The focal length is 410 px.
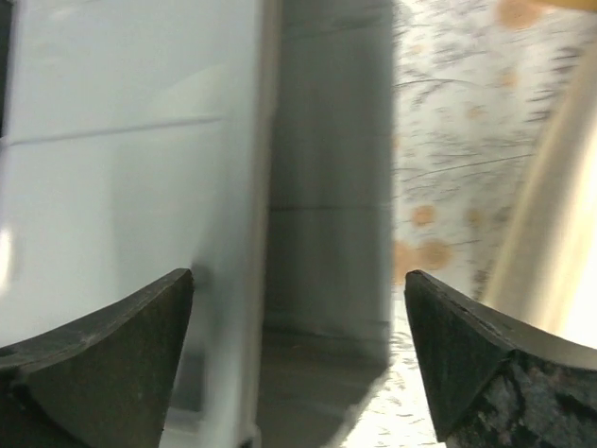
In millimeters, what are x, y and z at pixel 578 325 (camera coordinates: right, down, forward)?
(123, 45, 177)

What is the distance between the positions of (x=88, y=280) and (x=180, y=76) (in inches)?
3.66

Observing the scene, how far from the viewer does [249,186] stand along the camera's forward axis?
14.3cm

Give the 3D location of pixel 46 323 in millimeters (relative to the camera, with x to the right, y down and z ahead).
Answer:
(-109, 43, 175)

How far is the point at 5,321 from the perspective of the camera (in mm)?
183

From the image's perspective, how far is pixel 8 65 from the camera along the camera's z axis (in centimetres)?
60.3

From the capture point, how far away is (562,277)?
0.182 metres

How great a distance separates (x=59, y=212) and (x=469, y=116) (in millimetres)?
351

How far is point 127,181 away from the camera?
0.170 m

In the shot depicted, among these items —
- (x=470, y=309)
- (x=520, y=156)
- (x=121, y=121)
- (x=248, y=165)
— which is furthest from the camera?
(x=520, y=156)

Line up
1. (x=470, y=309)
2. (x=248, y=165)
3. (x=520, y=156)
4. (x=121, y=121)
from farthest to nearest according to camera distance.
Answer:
(x=520, y=156)
(x=121, y=121)
(x=248, y=165)
(x=470, y=309)

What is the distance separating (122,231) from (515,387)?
0.149 m

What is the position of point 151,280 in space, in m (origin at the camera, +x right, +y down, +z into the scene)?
(-0.057, 0.022, 0.159)

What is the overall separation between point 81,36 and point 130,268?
113 mm

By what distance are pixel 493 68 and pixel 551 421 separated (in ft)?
1.284

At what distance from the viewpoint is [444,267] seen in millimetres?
383

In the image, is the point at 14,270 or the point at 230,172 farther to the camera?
the point at 14,270

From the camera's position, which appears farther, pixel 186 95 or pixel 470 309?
pixel 186 95

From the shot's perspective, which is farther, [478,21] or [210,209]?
[478,21]

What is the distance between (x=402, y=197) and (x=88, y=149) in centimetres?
29.7

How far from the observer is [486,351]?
0.085 metres

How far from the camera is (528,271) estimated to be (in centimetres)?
20.2

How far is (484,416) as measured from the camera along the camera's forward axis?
8.7 centimetres
